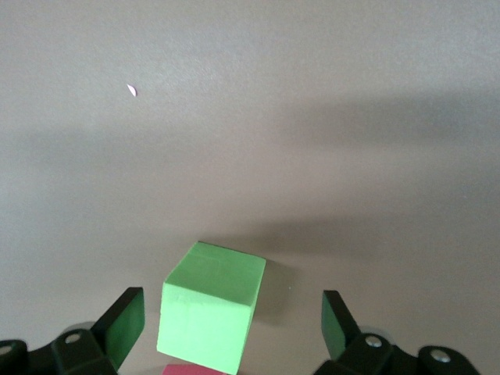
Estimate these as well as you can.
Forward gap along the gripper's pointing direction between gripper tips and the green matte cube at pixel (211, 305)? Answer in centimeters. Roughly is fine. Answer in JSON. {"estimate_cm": 3}
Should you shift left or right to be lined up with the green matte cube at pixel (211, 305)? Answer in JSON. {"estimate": "left"}
